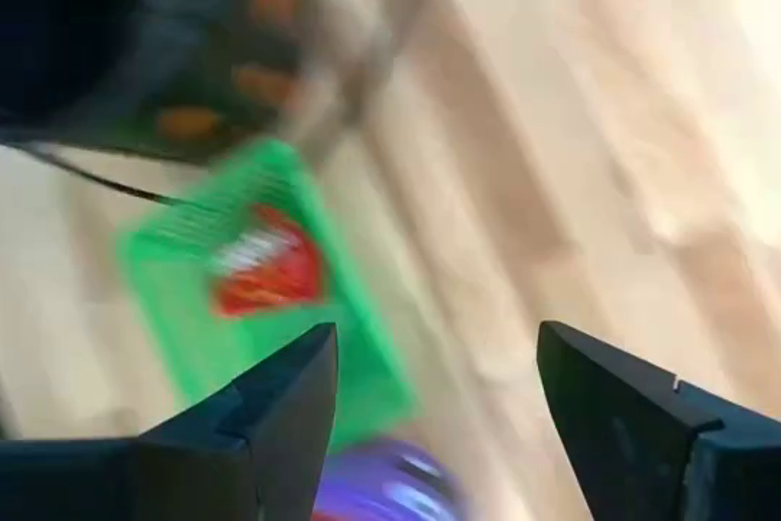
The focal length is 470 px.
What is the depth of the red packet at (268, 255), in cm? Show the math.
True size ≈ 6.3 cm
Endpoints: (216, 266), (315, 247)
Size in the image = √((315 − 216)² + (266 − 247)²) = 101 px
Depth = focal length × true size / size in the image = 470 × 6.3 / 101 = 29.3 cm
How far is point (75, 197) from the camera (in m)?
0.327
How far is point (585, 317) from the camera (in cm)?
26.8
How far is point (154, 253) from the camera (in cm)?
26.7
